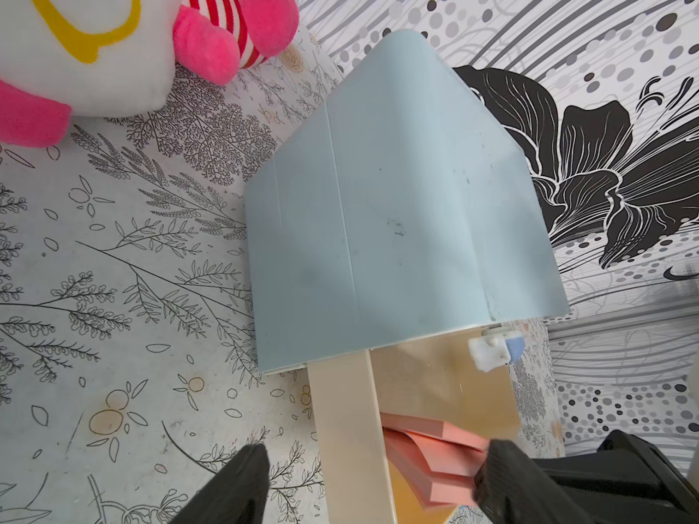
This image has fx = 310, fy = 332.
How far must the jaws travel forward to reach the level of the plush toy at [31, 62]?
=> 90 millimeters.
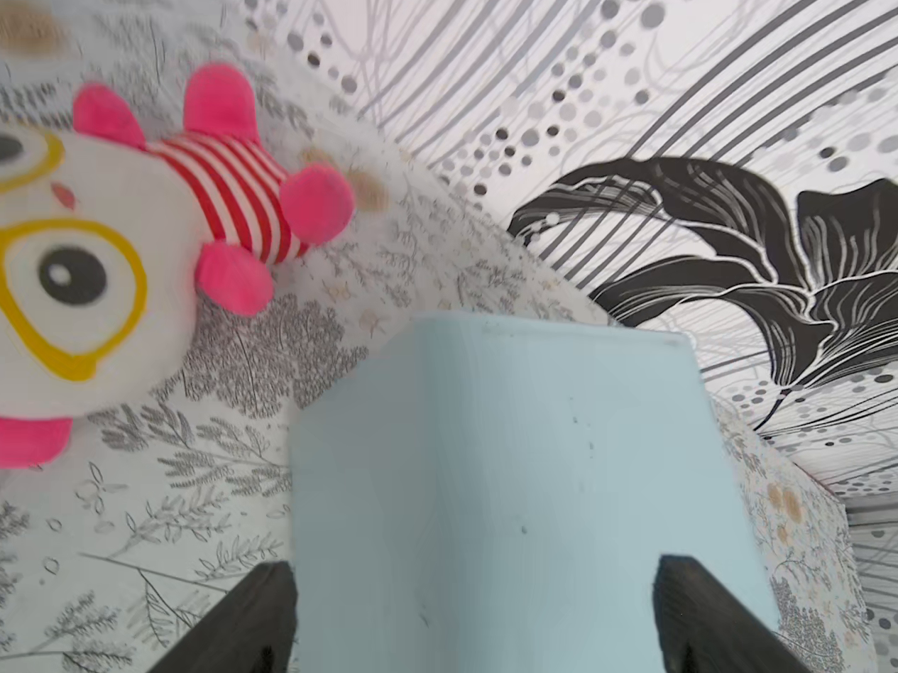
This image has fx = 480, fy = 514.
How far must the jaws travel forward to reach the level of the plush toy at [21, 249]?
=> 102 millimeters.
